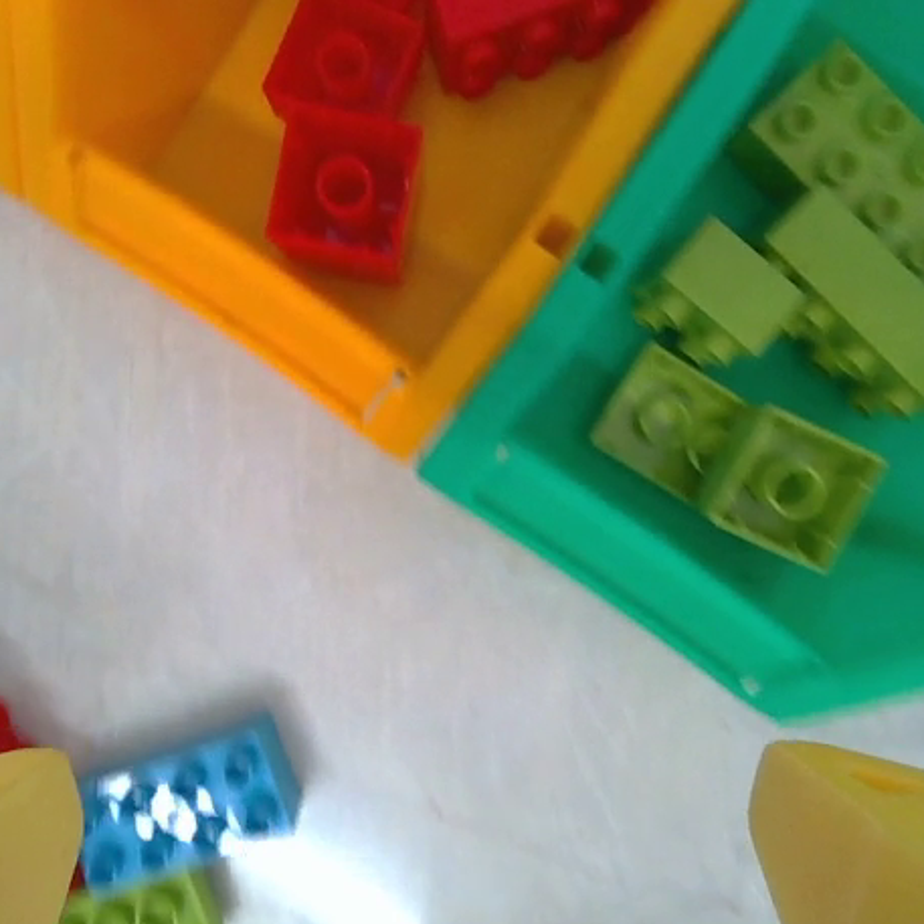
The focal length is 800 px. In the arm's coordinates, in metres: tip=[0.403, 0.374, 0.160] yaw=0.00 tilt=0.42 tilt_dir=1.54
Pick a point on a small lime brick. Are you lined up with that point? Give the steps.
Small lime brick: at (787, 486)
Going straight down, the gripper lands at: (403, 585)
Error right in the picture ≈ 0.097 m
Error up in the picture ≈ 0.030 m
Picture right, in the arm's axes = (cos(yaw), sin(yaw)) = (cos(0.00), sin(0.00)) = (1.000, 0.000)
Picture up, in the arm's axes = (-sin(yaw), cos(yaw)) = (0.000, 1.000)
Move = error right * picture right + error up * picture up = 0.097 * (1.000, 0.000) + 0.030 * (0.000, 1.000) = (0.097, 0.030) m
Goal = tip + move = (0.403, 0.374) + (0.097, 0.030) = (0.500, 0.404) m
Distance to move = sqrt(0.097^2 + 0.030^2) = 0.102 m
Lined up (within 0.02 m)? 0.102 >= 0.02, so no
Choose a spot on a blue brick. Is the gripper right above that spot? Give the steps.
Blue brick: at (176, 809)
Going straight down, the gripper lands at: (403, 585)
Error right in the picture ≈ -0.066 m
Error up in the picture ≈ -0.061 m
Picture right, in the arm's axes = (cos(yaw), sin(yaw)) = (cos(0.00), sin(0.00)) = (1.000, 0.000)
Picture up, in the arm's axes = (-sin(yaw), cos(yaw)) = (0.000, 1.000)
Move = error right * picture right + error up * picture up = -0.066 * (1.000, 0.000) + (-0.061) * (0.000, 1.000) = (-0.066, -0.061) m
Goal = tip + move = (0.403, 0.374) + (-0.066, -0.061) = (0.337, 0.313) m
Distance to move = sqrt((-0.066)^2 + (-0.061)^2) = 0.090 m
Lined up (within 0.02 m)? 0.090 >= 0.02, so no
